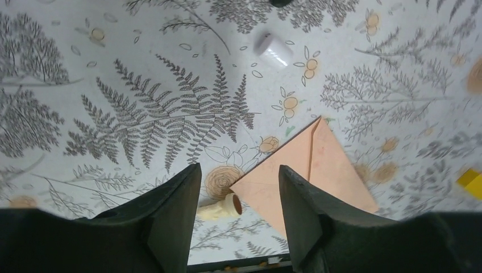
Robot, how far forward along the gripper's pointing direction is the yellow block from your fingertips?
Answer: 0.077m
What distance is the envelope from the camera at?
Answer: 0.243m
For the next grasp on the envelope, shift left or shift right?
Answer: right
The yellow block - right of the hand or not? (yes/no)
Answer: yes
